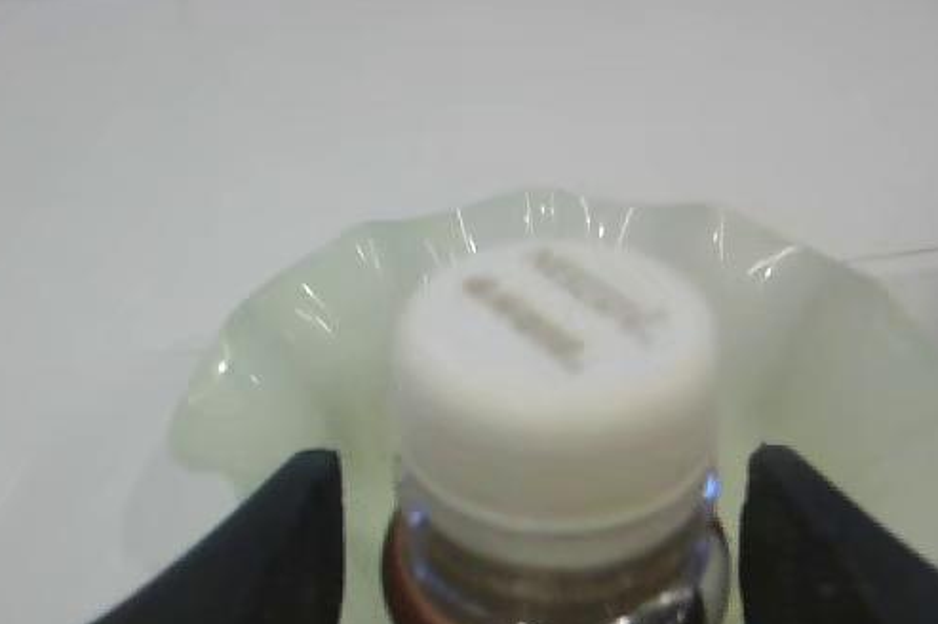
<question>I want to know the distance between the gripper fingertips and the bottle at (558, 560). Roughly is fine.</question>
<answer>about 4 centimetres</answer>
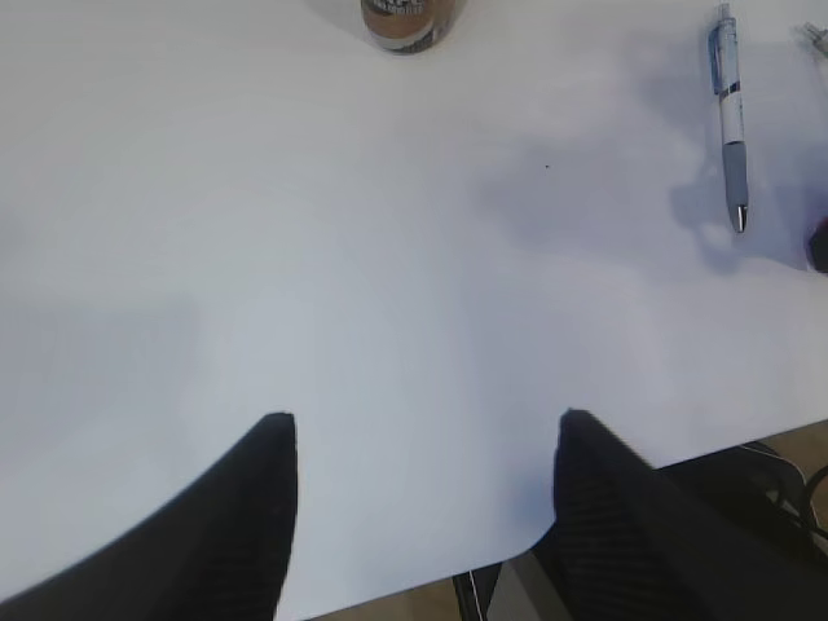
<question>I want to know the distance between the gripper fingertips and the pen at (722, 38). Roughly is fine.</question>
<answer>about 39 centimetres</answer>
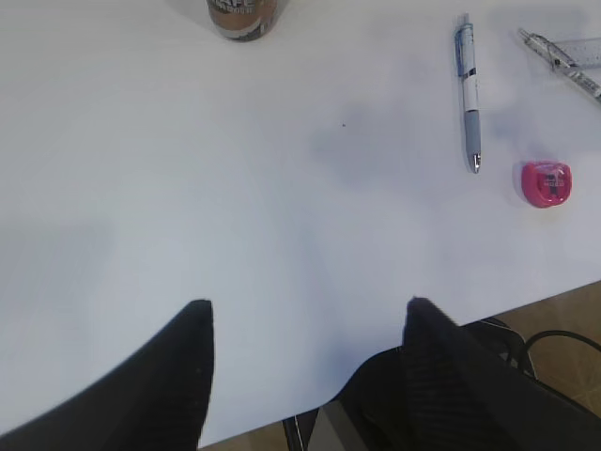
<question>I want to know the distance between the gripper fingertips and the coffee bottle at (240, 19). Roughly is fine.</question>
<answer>about 31 centimetres</answer>
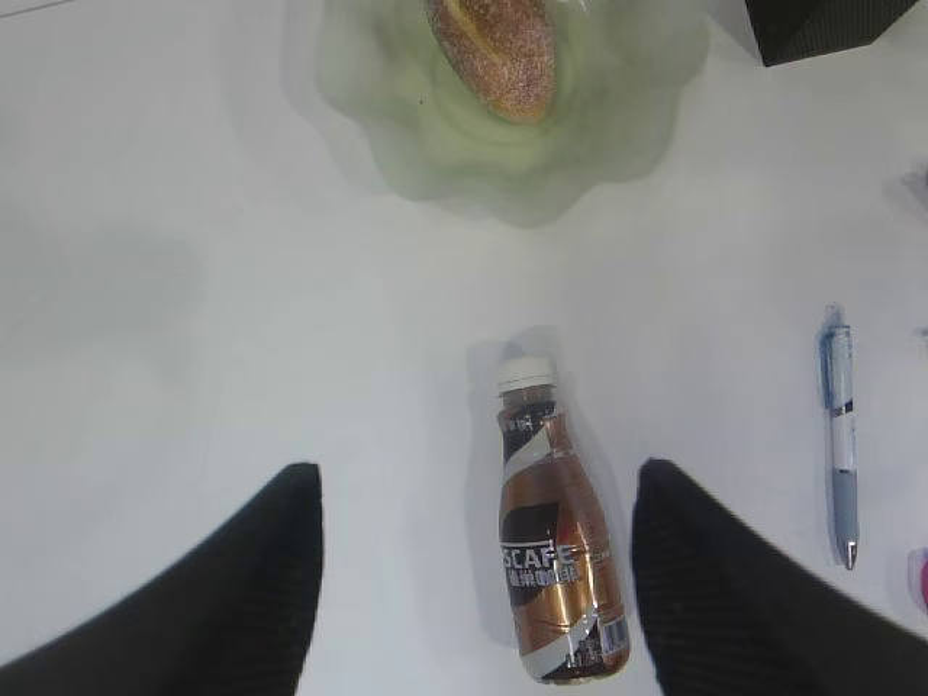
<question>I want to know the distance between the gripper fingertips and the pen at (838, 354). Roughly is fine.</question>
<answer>about 37 centimetres</answer>
